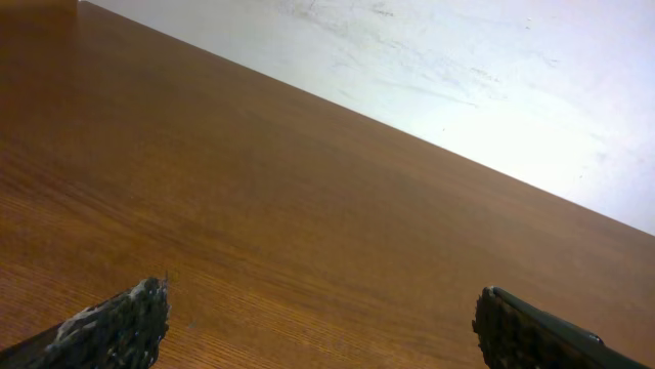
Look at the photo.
How far off is the surface at (500, 313) from whoever took this picture in inches? Tell me briefly.
3 inches or so.
How far away from the viewer does the surface at (216, 108) sit in inches? Tell me briefly.
Its depth is about 19 inches.
Please report the distance between the lens and the surface at (257, 303). In inches, please. Tell me briefly.
I'd estimate 11 inches.
